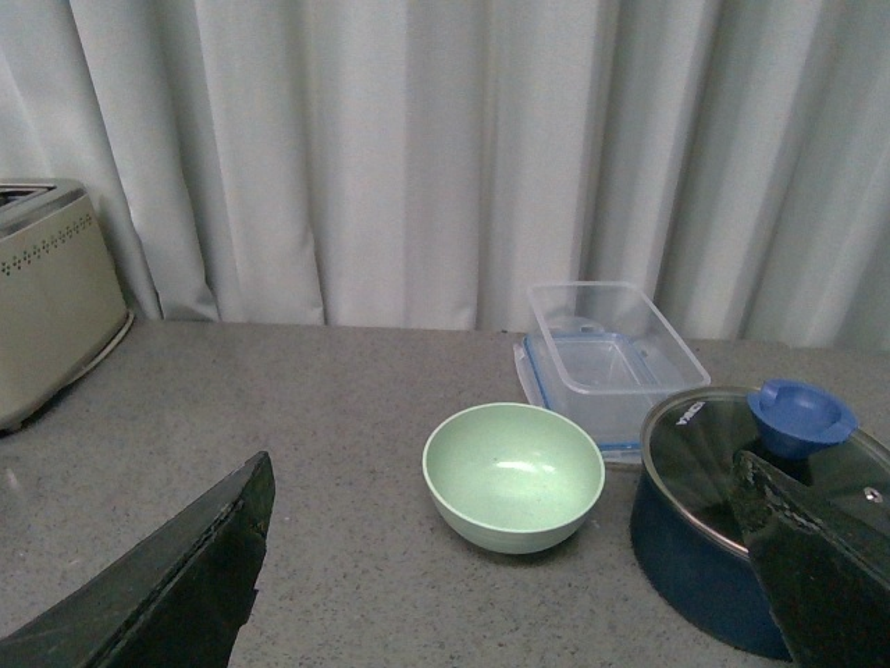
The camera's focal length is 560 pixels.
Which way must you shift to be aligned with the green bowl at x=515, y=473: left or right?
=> Right.
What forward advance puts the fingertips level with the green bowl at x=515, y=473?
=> Approximately 27.7 cm.
